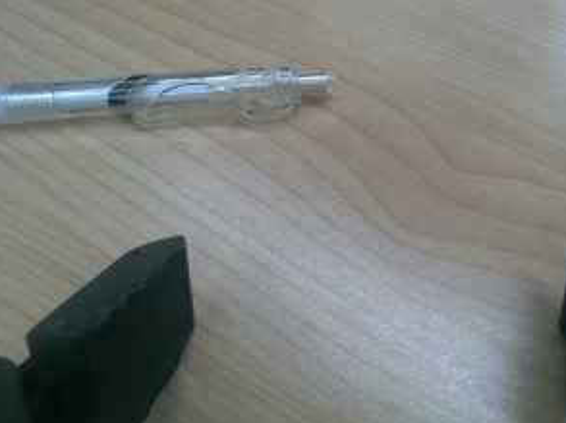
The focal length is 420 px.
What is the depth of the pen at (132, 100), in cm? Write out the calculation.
Real size ≈ 1.3 cm
Opposite edges: (131, 76), (134, 121)
Size in the image = √((134 − 131)² + (121 − 76)²) = 45 px
Depth = focal length × real size ÷ size in the image = 420 × 1.3 ÷ 45 = 12.1 cm
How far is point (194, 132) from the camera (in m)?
0.128
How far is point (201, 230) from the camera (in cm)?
11.3
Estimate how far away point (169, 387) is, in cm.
9.5
